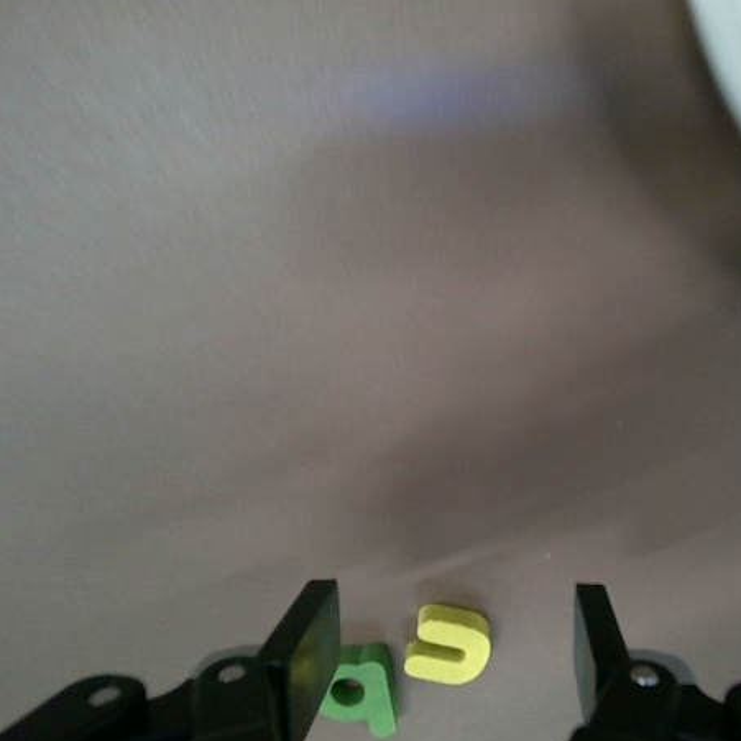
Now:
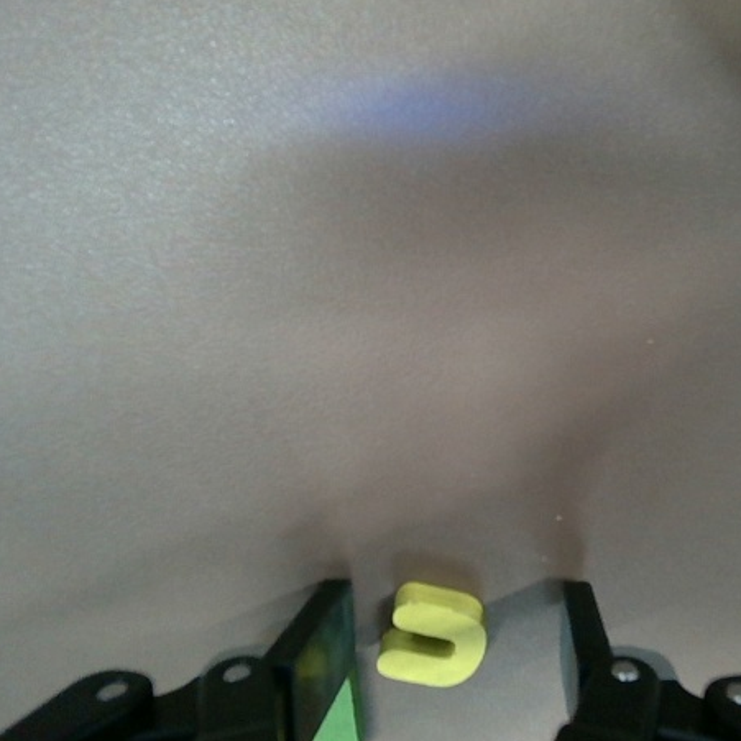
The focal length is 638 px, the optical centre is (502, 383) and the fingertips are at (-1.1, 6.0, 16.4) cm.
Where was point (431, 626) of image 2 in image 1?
[446, 638]
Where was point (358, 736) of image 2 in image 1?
[394, 712]
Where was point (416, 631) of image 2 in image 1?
[435, 642]
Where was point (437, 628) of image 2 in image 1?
[451, 639]
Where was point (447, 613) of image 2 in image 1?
[459, 628]
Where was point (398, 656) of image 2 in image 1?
[420, 660]
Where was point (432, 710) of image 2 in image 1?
[447, 701]
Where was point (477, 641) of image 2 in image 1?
[483, 649]
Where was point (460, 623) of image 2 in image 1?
[470, 635]
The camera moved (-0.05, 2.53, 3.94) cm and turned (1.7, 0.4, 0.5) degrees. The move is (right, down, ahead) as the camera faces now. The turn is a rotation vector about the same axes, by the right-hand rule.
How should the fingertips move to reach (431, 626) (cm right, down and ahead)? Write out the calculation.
In image 1: (446, 638)
Lens distortion: small
With the camera's turn undone = (446, 638) rotated by (-1.7, -0.4, -0.5) degrees = (443, 661)
Parallax in y = 661 - 626 = 35 px
Pixels from centre = 661 - 383 = 278 px
Depth = (focal length · move down - pixels from centre · move ahead) / parallax = (638 · 2.53 - 278 · 3.94) / 35 = (1614.14 - 1095.32) / 35 = 518.82 / 35 = 14.8 cm
Right of the camera = (x - centre x) · depth / focal length = (431 - 502) · 14.8 / 638 = -1.6 cm
Down from the camera = (y - centre y) · depth / focal length = (626 - 383) · 14.8 / 638 = 5.6 cm
From the fingertips = (right, down, depth) - fingertips = (-1.6, 5.6, 14.8) - (-1.1, 6.0, 16.4) = (-0.5, -0.4, -1.6) cm
Between the fingers? yes
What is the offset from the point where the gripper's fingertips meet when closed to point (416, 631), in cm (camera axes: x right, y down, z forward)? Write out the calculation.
In image 1: (435, 642)
Lens distortion: small
With the camera's turn undone = (435, 642) rotated by (-1.7, -0.4, -0.5) degrees = (432, 665)
Parallax in y = 665 - 631 = 34 px
Pixels from centre = 665 - 383 = 282 px
Depth = (focal length · move down - pixels from centre · move ahead) / parallax = (638 · 2.53 - 282 · 3.94) / 34 = (1614.14 - 1111.08) / 34 = 503.06 / 34 = 14.8 cm
Right of the camera = (x - centre x) · depth / focal length = (416 - 502) · 14.8 / 638 = -2.0 cm
Down from the camera = (y - centre y) · depth / focal length = (631 - 383) · 14.8 / 638 = 5.8 cm
From the fingertips = (right, down, depth) - fingertips = (-2.0, 5.8, 14.8) - (-1.1, 6.0, 16.4) = (-0.9, -0.2, -1.6) cm
Between the fingers? yes
